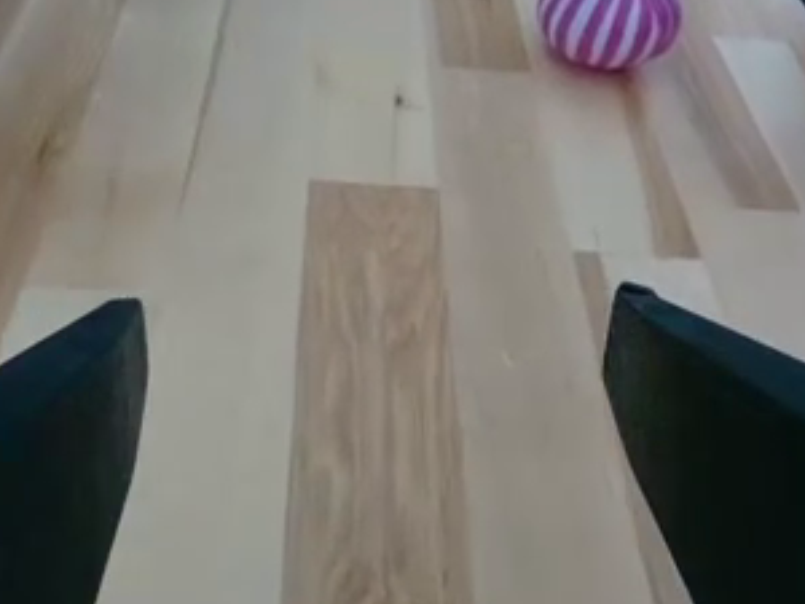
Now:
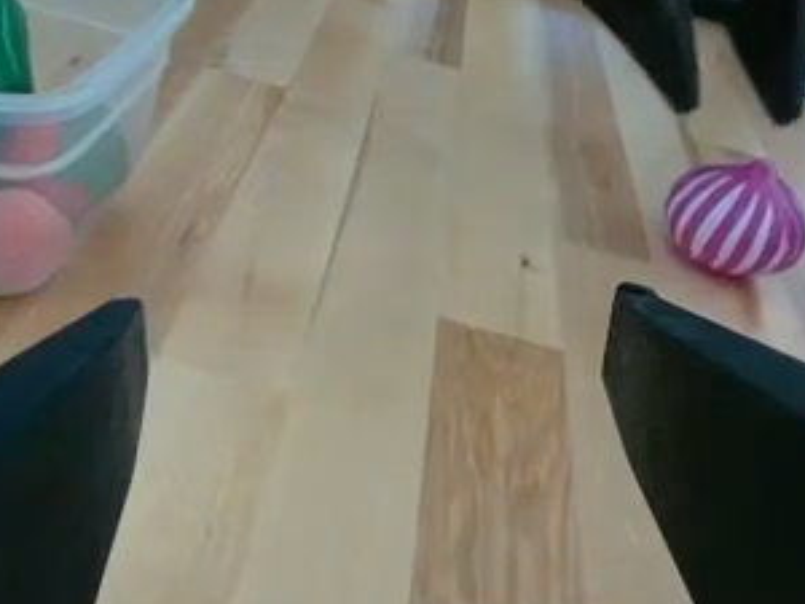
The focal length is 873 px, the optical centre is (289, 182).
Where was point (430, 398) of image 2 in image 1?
[303, 268]
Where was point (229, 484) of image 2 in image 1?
hidden
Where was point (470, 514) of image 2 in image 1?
[347, 376]
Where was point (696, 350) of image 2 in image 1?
on the gripper
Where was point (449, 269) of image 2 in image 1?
[320, 126]
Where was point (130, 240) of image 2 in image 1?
out of view
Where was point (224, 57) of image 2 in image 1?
out of view
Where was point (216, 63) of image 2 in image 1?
out of view
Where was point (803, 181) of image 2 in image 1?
out of view
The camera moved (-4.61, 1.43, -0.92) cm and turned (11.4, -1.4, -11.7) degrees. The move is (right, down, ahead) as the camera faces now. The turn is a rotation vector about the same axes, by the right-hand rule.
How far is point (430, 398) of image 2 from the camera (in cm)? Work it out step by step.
Match in image 1: (303, 268)
Lens distortion: small
With the camera's turn undone = (303, 268) rotated by (-11.4, 1.4, 11.7) degrees = (289, 452)
Disparity in x = 289 - 430 = -141 px
Pixels from centre = 289 - 289 = 0 px
Depth = (focal length * move right - pixels from centre * move ahead) / disparity = (873 * (-4.61) - 0 * (-0.92)) / (-141) = (-4024.53 - 0) / (-141) = -4024.53 / (-141) = 28.5 cm
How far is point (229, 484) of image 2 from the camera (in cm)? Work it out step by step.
Match in image 1: hidden, so can't triangulate
Estimated depth ~ 24.2 cm
